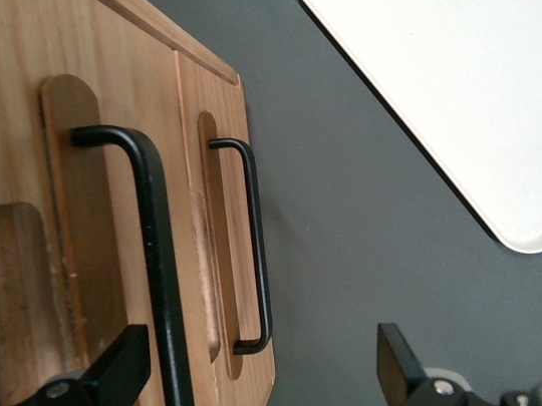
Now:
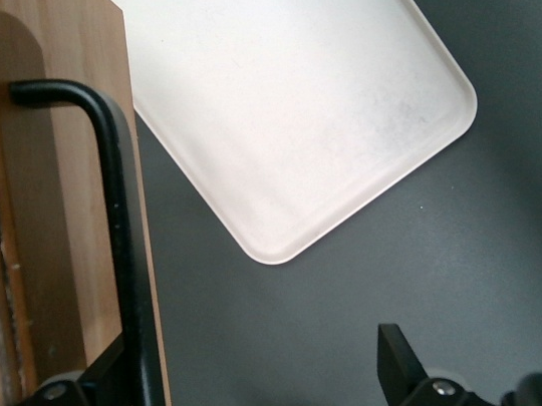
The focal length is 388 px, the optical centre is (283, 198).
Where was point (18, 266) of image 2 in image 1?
moved
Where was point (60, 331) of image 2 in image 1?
moved
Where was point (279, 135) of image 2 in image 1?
[535, 121]
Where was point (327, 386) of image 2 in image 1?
out of view
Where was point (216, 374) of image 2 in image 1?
[459, 367]
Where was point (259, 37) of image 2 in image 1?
[514, 22]
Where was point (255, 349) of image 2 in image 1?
[502, 342]
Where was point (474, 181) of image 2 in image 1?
out of view
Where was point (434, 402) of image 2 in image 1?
on the gripper
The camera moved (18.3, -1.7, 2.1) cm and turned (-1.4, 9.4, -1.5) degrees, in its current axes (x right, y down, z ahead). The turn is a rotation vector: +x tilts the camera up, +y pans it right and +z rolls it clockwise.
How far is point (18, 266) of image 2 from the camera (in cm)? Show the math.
Same point in image 1: it moved, so can't triangulate
Depth by eye ≈ 12.0 cm
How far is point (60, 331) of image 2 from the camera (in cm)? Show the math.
Same point in image 1: it moved, so can't triangulate
Depth by eye ≈ 13.6 cm
